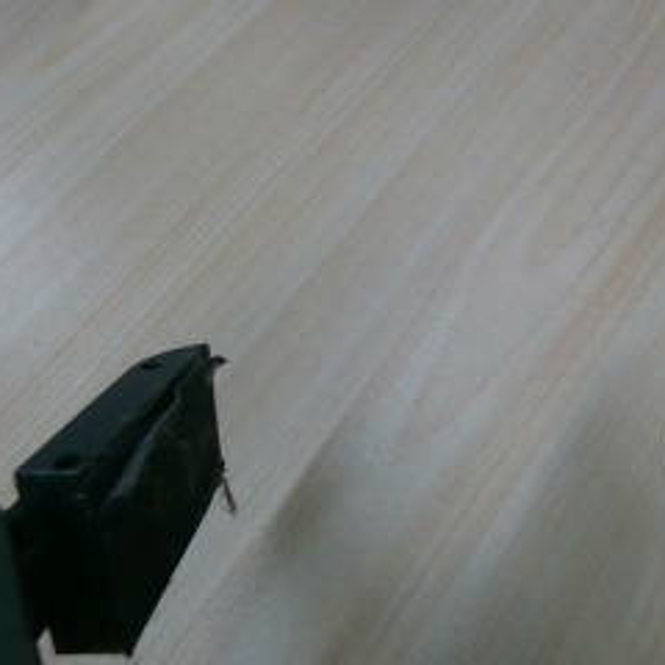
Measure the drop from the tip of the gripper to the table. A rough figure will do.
16 mm

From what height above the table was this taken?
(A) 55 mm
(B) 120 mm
B

